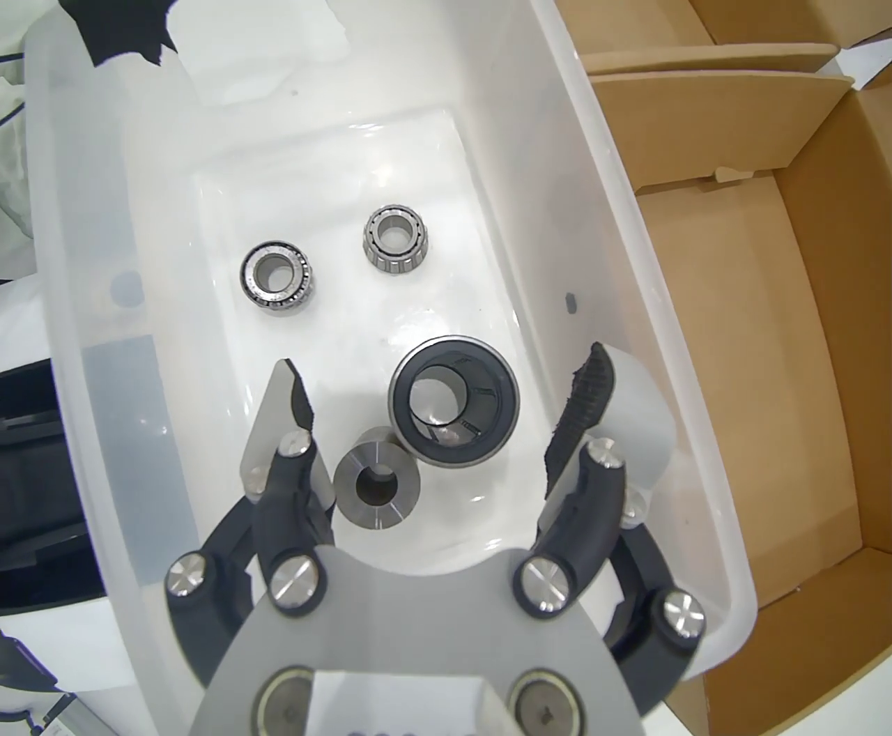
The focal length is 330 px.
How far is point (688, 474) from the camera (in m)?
0.109
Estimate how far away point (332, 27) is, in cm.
14.3
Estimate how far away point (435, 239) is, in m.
0.202
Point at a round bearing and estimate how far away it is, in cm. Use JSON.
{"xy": [277, 274], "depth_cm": 18.8}
